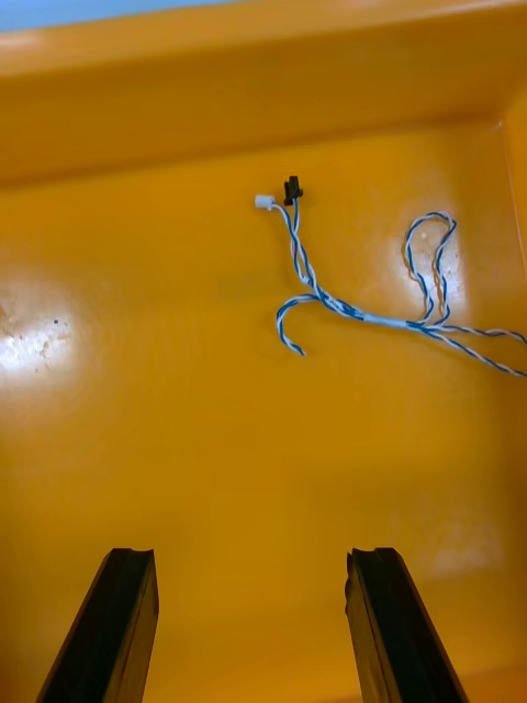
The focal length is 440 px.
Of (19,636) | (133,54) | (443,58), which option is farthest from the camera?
(19,636)

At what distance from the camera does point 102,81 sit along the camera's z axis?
149 millimetres

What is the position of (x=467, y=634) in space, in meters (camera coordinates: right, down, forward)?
(0.103, 0.137, 0.208)

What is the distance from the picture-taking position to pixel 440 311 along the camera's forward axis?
0.21 meters

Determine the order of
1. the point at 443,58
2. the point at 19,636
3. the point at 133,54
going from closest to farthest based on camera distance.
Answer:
the point at 133,54 < the point at 443,58 < the point at 19,636

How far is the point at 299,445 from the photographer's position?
0.21m

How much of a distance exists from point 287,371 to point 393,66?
133mm

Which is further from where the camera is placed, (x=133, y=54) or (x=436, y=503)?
(x=436, y=503)

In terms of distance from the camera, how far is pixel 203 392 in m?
0.20

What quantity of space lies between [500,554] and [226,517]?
0.14m

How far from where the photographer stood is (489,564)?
209 millimetres

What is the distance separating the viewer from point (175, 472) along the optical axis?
204 mm

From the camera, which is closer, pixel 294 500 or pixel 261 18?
pixel 261 18

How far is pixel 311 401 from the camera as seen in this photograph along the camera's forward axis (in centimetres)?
20.7

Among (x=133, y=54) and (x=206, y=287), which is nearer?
(x=133, y=54)

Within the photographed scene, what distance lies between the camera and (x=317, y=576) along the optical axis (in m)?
0.21

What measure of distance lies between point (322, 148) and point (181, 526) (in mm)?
194

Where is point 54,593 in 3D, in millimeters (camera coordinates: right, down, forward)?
(-94, 114, 202)

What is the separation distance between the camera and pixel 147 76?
15.0 cm

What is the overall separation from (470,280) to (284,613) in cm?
18.4

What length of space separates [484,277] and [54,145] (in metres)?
0.21

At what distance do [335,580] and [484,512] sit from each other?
0.263 feet

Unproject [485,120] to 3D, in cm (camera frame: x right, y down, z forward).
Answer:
(11.5, -11.4, 21.2)
